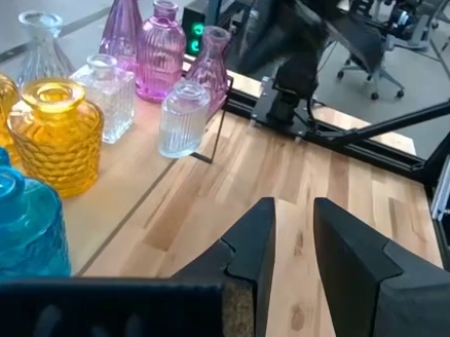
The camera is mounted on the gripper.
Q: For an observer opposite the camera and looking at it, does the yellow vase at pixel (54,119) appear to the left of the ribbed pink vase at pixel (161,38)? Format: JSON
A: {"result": "no"}
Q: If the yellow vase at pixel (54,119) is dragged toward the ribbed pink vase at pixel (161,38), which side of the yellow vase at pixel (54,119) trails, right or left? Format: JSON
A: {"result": "left"}
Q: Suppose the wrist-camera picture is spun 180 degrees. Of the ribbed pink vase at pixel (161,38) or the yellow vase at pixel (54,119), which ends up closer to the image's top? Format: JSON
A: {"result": "the yellow vase"}
